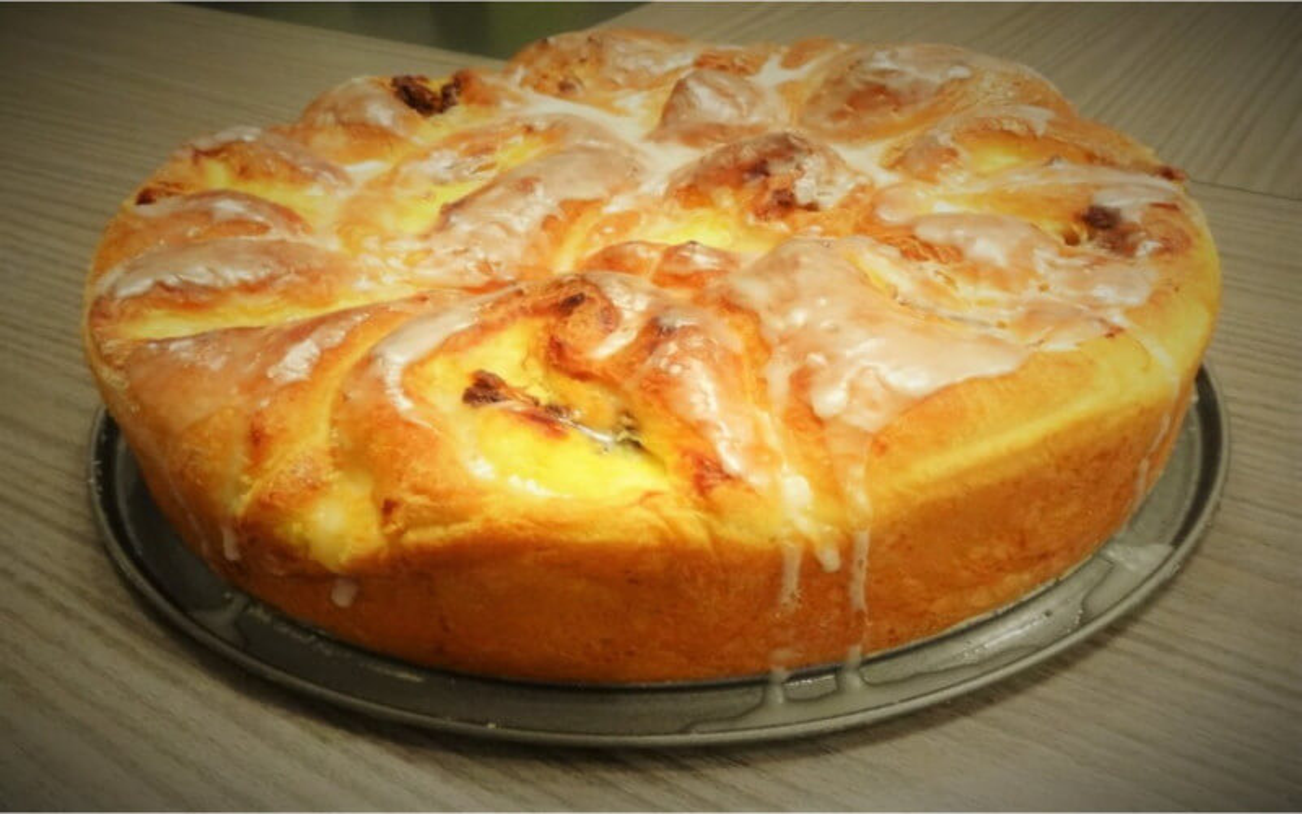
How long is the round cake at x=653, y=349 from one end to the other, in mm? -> 269 mm, roughly.
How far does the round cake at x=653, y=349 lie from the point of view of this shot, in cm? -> About 39 cm.
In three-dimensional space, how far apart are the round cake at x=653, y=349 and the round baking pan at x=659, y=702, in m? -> Roughly 0.08 m in a straight line.
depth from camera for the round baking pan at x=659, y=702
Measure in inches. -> Looks like 15 in.
